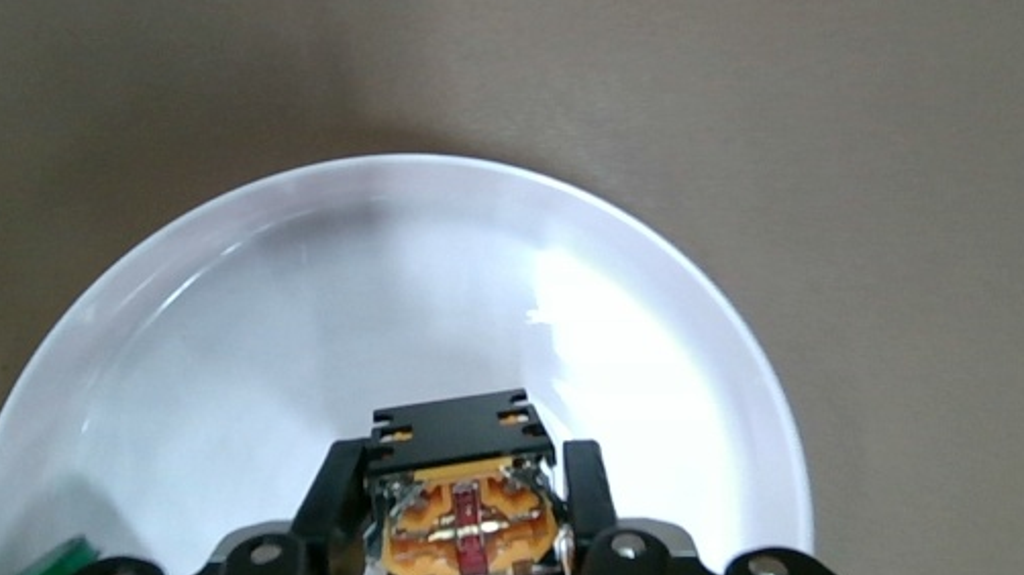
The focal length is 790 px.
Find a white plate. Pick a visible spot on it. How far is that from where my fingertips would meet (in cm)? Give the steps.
Where the fingertips would meet: pixel (464, 482), depth ≈ 16.4 cm
White plate: pixel (333, 292), depth ≈ 17.8 cm
Forward = object depth − fingertip depth = 17.8 − 16.4 = 1.4 cm
Right of the fingertips ≈ -3.0 cm
Down from the fingertips ≈ -3.8 cm
Straight-line distance = √(forward² + right² + down²) = √(1.4² + (-3.0)² + (-3.8)²) = 5.0 cm
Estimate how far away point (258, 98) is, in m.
0.18
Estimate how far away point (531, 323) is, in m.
0.18
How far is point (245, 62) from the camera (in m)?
0.18
